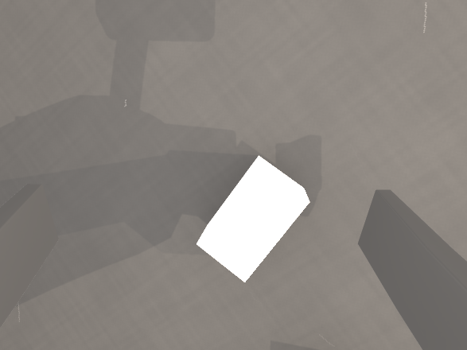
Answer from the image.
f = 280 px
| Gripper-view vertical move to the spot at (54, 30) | up |
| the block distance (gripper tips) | 3.0 centimeters |
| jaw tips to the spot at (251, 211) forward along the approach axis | 1.9 centimeters |
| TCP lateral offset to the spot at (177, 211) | 1.8 centimeters to the left |
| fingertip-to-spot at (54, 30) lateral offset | 8.4 centimeters to the left |
